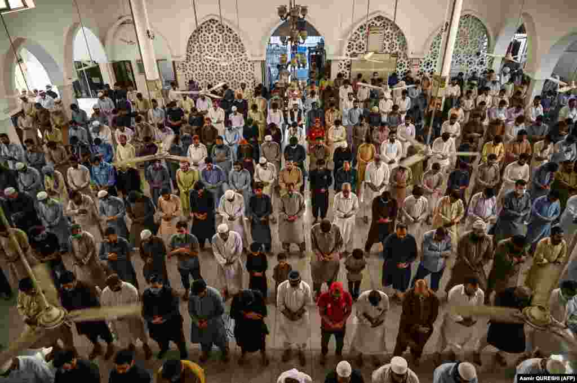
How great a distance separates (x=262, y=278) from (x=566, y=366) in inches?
134

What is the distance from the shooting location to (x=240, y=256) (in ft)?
20.4

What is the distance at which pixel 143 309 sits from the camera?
4.54 meters

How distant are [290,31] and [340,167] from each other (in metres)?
2.66

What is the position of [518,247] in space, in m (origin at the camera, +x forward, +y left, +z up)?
(4.97, -2.90, -0.71)

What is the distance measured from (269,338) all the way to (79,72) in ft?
55.6

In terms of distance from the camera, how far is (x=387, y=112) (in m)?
11.9

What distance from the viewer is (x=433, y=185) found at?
7059 mm

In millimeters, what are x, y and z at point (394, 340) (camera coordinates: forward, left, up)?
(5203, -1398, -1976)

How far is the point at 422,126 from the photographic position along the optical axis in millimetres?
11336

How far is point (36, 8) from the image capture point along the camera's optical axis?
11312 mm

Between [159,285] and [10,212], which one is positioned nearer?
[159,285]

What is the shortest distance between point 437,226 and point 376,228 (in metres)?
0.99

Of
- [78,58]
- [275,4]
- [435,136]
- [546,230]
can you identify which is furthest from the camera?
[78,58]

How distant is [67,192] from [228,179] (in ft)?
10.9

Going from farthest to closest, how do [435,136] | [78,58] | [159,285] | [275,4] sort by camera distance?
[78,58] → [275,4] → [435,136] → [159,285]

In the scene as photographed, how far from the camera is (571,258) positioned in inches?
82.8

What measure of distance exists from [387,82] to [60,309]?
13676 millimetres

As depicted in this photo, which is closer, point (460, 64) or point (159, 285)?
point (159, 285)

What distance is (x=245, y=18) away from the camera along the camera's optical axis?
14.7 m

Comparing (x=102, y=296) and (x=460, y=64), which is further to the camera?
(x=460, y=64)

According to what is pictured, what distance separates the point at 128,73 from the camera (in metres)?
16.8

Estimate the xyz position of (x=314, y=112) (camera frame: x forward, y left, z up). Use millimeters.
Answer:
(12008, -783, 2409)
